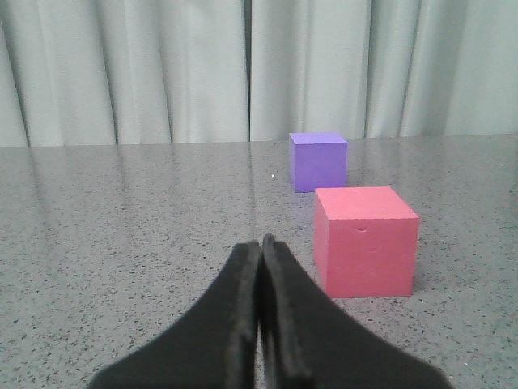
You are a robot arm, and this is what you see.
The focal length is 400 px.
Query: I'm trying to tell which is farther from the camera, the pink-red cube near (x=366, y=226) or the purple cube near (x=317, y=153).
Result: purple cube
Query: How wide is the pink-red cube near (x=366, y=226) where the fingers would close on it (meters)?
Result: 0.074
